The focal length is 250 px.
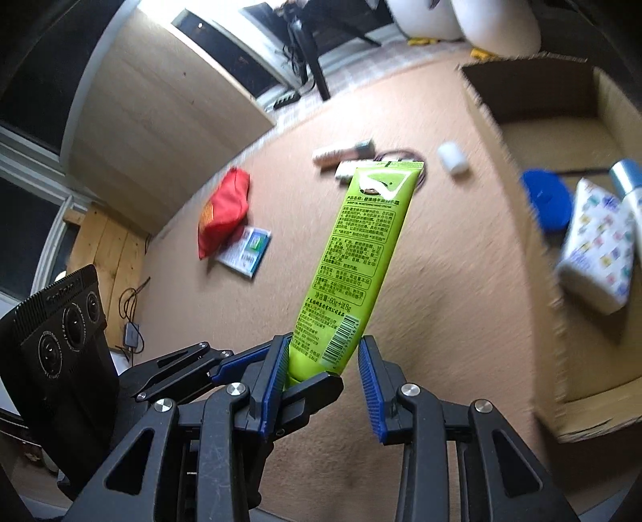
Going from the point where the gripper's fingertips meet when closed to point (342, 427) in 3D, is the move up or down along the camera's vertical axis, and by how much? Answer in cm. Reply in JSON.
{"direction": "down", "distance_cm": 8.2}

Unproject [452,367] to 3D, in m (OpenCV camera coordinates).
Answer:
(0.087, 0.059, 0.142)

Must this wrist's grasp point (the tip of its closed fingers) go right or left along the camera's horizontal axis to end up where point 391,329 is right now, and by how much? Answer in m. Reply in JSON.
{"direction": "right", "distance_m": 0.050}

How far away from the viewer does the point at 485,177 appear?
0.518 ft

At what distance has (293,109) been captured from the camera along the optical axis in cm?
37.8

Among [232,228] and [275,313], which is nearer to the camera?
[275,313]

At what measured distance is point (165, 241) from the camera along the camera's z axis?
56.1 cm

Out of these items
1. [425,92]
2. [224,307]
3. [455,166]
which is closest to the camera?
[455,166]

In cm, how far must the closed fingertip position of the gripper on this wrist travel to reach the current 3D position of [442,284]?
9.6

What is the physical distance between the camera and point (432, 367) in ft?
0.490

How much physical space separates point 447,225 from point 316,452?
216 millimetres

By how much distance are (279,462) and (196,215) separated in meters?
0.475

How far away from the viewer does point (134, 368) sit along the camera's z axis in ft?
0.404

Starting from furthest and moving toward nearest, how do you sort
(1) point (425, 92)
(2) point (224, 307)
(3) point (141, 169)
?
(3) point (141, 169) → (2) point (224, 307) → (1) point (425, 92)

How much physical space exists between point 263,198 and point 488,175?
27.6cm

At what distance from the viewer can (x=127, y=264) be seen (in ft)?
2.056

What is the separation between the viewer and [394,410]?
0.227 ft

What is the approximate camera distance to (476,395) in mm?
125

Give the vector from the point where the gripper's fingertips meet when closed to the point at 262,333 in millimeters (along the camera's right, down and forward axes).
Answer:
(-64, 22, 121)

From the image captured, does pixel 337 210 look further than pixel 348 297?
Yes

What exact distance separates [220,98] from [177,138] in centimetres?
13.7

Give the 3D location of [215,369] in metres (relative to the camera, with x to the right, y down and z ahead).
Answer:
(-0.062, 0.053, 0.127)

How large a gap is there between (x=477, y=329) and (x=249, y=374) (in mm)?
140

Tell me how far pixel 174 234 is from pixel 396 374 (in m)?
0.608

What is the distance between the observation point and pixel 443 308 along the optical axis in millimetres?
157

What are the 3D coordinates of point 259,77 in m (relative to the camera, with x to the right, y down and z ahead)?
(-0.139, -0.448, 0.405)

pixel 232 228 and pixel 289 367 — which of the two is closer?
pixel 289 367
